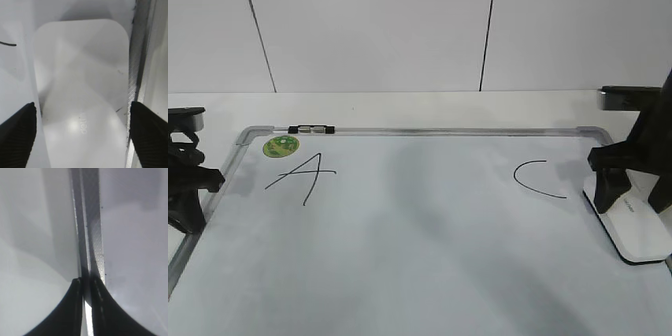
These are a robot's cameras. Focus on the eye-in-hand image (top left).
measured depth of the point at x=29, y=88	154 mm.
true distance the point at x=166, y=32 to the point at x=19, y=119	119 mm.
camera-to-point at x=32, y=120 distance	111 mm.
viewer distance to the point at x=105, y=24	94 mm.
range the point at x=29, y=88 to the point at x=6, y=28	53 mm.
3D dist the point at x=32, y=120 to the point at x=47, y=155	96 mm.
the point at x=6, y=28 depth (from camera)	132 mm.
